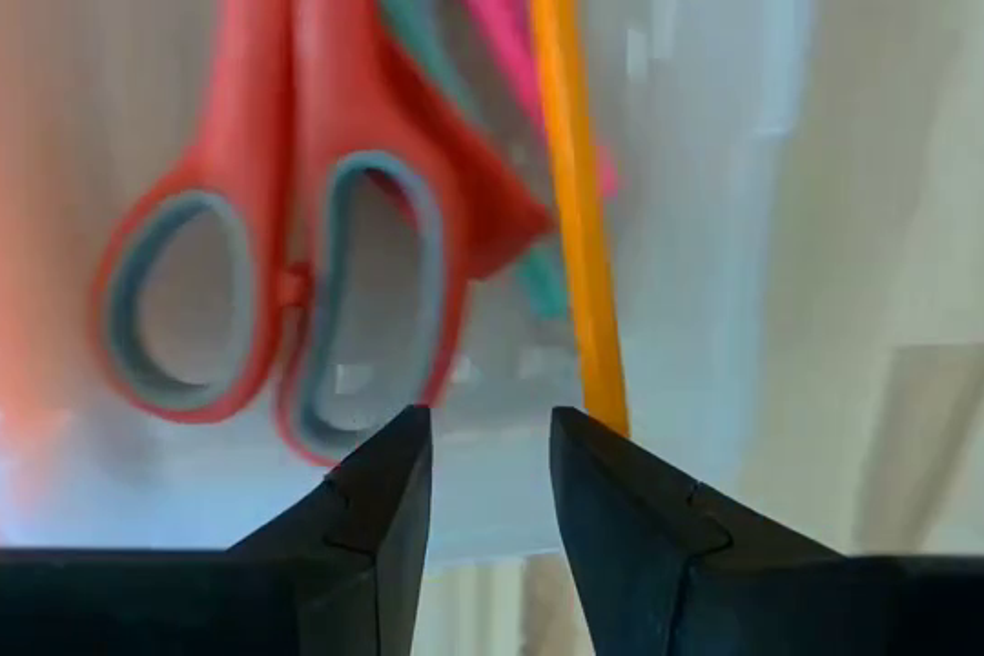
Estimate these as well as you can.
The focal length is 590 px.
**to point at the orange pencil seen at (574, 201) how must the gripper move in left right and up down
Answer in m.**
0.013 right, 0.041 up

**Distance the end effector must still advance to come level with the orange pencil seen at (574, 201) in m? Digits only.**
0.012

